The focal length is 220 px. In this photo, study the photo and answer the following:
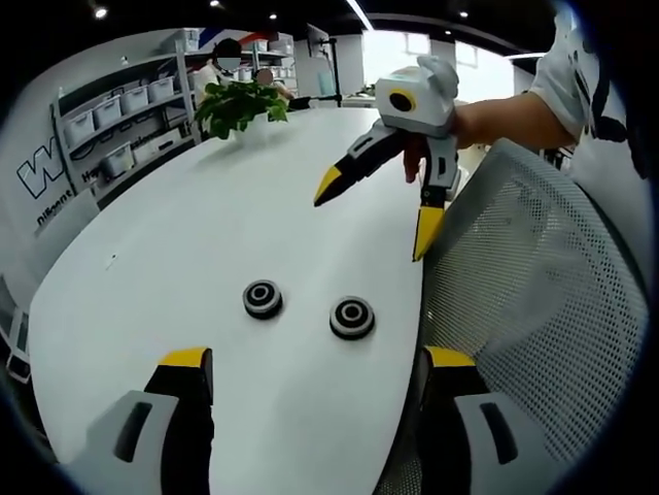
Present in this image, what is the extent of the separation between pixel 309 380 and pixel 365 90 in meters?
4.76

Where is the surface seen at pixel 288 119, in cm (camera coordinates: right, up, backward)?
(-22.9, 84.1, -119.2)

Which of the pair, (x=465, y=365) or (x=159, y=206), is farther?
(x=159, y=206)

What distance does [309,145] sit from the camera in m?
0.66

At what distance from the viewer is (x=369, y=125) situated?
88.3 cm

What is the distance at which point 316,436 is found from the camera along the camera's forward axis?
13.3cm

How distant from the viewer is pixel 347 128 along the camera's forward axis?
83.4cm

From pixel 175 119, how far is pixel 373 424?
323.2cm

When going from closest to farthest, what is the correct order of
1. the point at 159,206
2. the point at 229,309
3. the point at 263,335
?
1. the point at 263,335
2. the point at 229,309
3. the point at 159,206

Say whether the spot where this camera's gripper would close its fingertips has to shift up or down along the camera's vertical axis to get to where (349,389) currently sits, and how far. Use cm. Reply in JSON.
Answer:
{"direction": "down", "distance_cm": 6.2}

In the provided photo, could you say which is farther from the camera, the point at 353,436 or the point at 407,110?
the point at 407,110

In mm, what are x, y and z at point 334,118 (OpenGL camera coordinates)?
(52, 759, -1076)

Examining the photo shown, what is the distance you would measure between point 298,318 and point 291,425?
0.11 m

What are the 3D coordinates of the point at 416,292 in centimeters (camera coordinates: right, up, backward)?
(10.5, -4.7, -23.2)

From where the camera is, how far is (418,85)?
13.2 centimetres

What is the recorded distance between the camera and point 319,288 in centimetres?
24.8

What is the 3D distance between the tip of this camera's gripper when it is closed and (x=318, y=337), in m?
0.09

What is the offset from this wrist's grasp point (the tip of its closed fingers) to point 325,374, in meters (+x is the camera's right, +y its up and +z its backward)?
(-0.003, -0.053, -0.060)

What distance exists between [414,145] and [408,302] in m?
0.18

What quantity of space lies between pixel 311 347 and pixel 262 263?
0.14 m

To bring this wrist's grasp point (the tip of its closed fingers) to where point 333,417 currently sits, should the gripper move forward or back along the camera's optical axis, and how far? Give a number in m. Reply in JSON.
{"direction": "forward", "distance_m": 0.030}

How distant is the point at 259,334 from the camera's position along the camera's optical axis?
20.8 centimetres

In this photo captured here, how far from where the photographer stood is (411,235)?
0.998 feet

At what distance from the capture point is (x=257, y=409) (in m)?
0.15

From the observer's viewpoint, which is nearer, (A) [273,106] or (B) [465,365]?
(B) [465,365]

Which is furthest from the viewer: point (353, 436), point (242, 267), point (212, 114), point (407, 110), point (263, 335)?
point (212, 114)

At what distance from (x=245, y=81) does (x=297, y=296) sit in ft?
2.71
